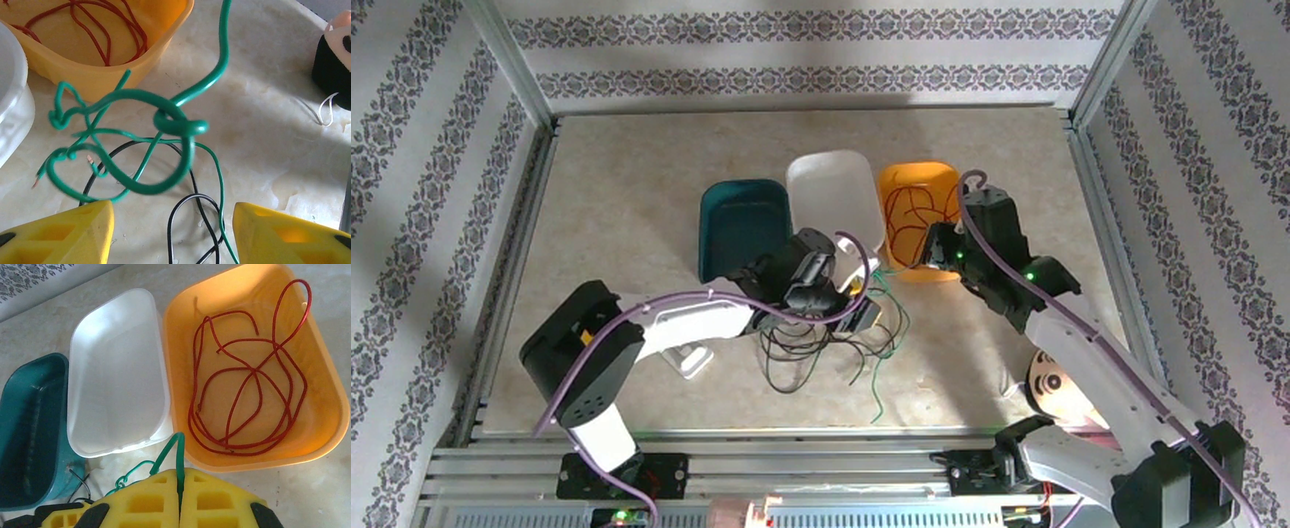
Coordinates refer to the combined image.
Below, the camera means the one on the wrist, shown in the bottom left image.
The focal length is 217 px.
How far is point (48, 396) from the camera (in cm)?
43.6
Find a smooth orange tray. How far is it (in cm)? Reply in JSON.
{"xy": [323, 429], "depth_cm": 21.1}
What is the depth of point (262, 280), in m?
0.28
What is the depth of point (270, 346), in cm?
28.7
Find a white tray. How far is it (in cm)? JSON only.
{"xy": [115, 374], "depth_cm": 38.0}
